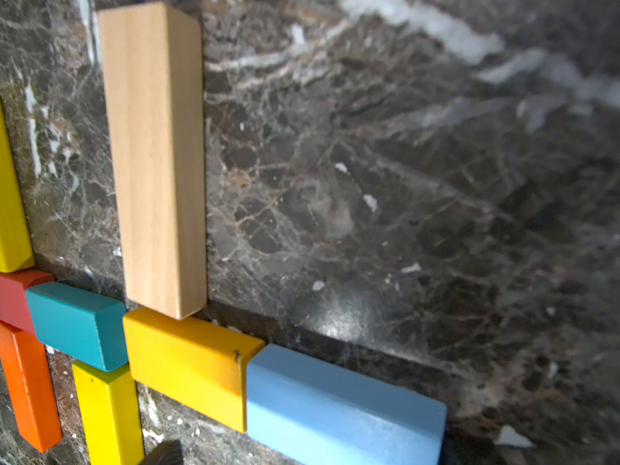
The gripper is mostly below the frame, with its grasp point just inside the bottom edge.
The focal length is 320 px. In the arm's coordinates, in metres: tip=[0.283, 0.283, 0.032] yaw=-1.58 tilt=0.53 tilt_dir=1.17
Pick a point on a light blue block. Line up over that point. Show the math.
Light blue block: pixel (360, 428)
Going straight down, the gripper lands at: (317, 441)
Offset right in the picture ≈ 0.013 m
Offset up in the picture ≈ 0.010 m
Picture right, in the arm's axes = (cos(yaw), sin(yaw)) = (cos(-1.58), sin(-1.58)) = (-0.009, -1.000)
Picture up, in the arm's axes = (-sin(yaw), cos(yaw)) = (1.000, -0.009)
Move = offset right × picture right + offset up × picture up = 0.013 × (-0.009, -1.000) + 0.010 × (1.000, -0.009) = (0.010, -0.013) m
Target = tip + move = (0.283, 0.283) + (0.010, -0.013) = (0.293, 0.270) m
Length of the move = √(0.010² + (-0.013)²) = 0.016 m
Lined up to begin with (within 0.02 m)? 0.016 < 0.02, so yes
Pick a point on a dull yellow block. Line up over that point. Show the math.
Dull yellow block: pixel (108, 403)
Going straight down, the gripper lands at: (317, 441)
Offset right in the picture ≈ -0.112 m
Offset up in the picture ≈ -0.025 m (measured parallel to the ground, though from here the point appears above the landing spot)
Picture right, in the arm's axes = (cos(yaw), sin(yaw)) = (cos(-1.58), sin(-1.58)) = (-0.009, -1.000)
Picture up, in the arm's axes = (-sin(yaw), cos(yaw)) = (1.000, -0.009)
Move = offset right × picture right + offset up × picture up = -0.112 × (-0.009, -1.000) + (-0.025) × (1.000, -0.009) = (-0.024, 0.112) m
Target = tip + move = (0.283, 0.283) + (-0.024, 0.112) = (0.259, 0.395) m
Length of the move = √((-0.024)² + 0.112²) = 0.115 m
Lined up to begin with (within 0.02 m)? 0.115 ≥ 0.02, so no
